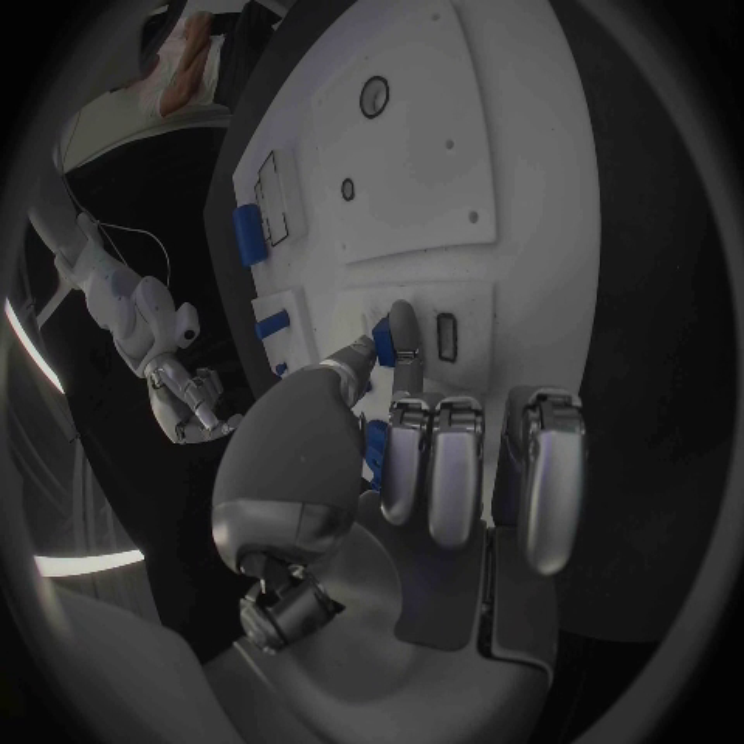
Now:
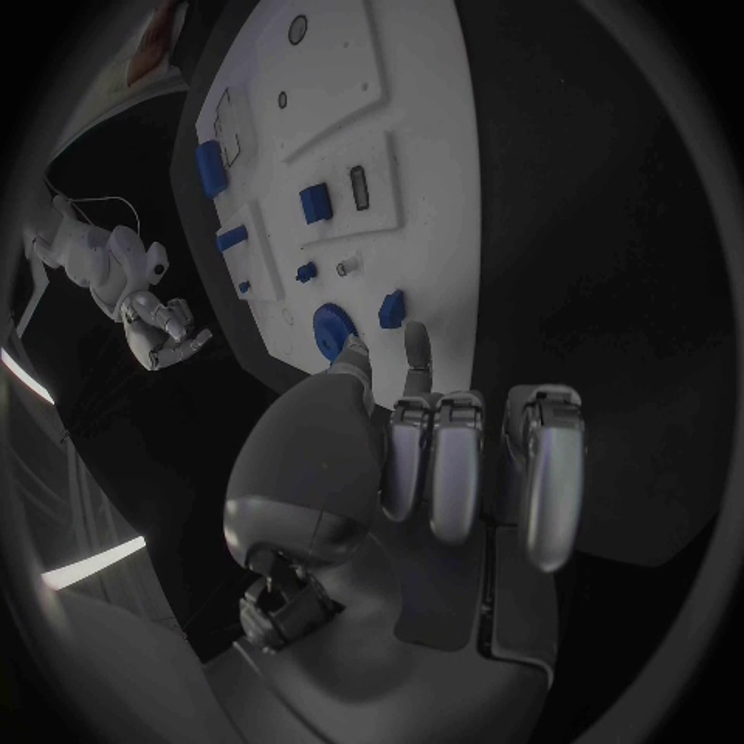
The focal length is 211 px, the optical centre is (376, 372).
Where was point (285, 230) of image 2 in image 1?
[338, 334]
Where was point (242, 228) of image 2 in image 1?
[284, 313]
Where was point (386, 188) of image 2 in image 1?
[481, 350]
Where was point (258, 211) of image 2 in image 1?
[304, 301]
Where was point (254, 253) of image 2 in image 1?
[296, 340]
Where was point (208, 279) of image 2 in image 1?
[237, 332]
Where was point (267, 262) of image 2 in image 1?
[312, 358]
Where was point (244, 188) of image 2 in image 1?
[287, 268]
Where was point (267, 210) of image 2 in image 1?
[316, 303]
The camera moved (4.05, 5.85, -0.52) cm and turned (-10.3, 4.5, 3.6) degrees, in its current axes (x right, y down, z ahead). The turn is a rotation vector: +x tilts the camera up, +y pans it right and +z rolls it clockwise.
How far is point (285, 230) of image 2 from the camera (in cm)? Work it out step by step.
In image 1: (338, 334)
Lens distortion: too large to triangulate
Estimated depth ≈ 19.1 cm
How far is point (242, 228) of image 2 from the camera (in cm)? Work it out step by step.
In image 1: (284, 313)
Lens distortion: too large to triangulate
Estimated depth ≈ 20.3 cm
